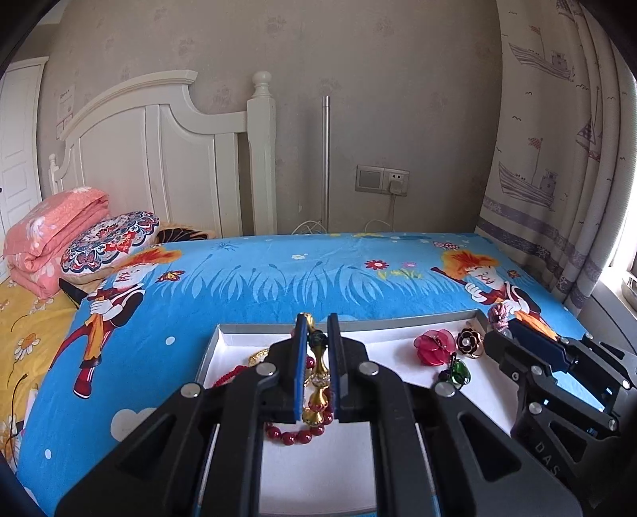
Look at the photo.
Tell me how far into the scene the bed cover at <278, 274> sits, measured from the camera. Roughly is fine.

Looks like 14 inches.

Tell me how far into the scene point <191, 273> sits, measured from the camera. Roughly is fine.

Looks like 13 inches.

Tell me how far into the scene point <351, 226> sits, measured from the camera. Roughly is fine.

Looks like 32 inches.

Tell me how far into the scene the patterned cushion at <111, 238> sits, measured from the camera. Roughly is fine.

Looks like 19 inches.

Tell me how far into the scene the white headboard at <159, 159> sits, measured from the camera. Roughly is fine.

Looks like 28 inches.

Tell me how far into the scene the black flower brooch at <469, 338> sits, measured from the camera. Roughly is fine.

Looks like 8 inches.

